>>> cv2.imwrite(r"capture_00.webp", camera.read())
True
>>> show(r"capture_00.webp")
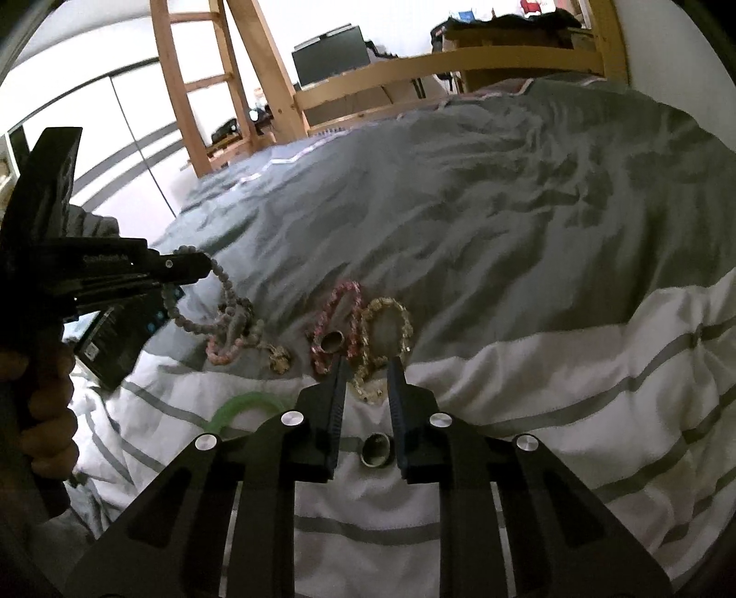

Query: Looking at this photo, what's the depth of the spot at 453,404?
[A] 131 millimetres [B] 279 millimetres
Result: A
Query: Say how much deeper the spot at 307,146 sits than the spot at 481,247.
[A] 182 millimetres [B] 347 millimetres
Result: B
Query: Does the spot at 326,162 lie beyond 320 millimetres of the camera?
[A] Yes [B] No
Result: A
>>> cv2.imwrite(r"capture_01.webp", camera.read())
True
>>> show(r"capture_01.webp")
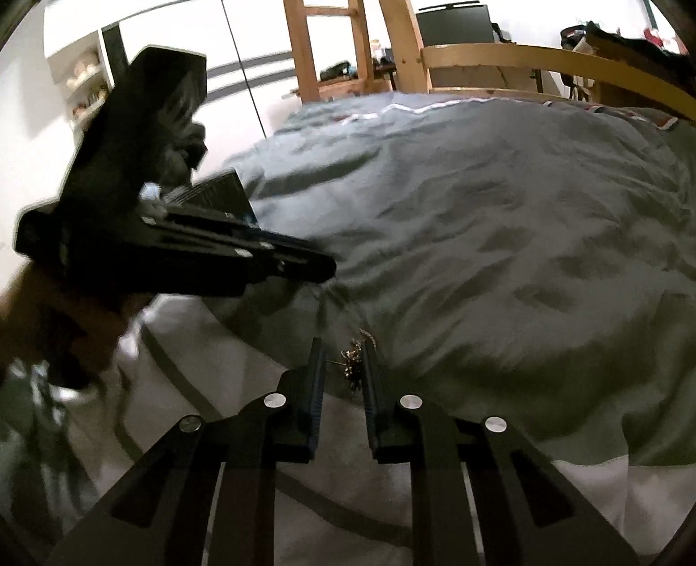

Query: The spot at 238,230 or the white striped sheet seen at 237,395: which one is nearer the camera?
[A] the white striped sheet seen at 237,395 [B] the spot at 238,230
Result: A
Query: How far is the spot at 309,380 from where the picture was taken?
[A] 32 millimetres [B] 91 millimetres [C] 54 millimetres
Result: B
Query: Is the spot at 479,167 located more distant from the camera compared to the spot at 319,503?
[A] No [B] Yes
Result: B
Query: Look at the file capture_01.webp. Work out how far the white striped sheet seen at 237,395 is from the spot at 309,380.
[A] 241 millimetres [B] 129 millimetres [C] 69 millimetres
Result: C
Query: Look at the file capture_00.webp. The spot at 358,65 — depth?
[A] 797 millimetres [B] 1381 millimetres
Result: B
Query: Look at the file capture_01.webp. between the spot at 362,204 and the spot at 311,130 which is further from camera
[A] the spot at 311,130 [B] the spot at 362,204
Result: A
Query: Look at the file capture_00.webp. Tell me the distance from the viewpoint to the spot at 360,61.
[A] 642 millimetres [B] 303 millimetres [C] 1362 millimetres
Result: C
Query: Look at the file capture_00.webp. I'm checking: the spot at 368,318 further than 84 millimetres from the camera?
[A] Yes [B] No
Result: A
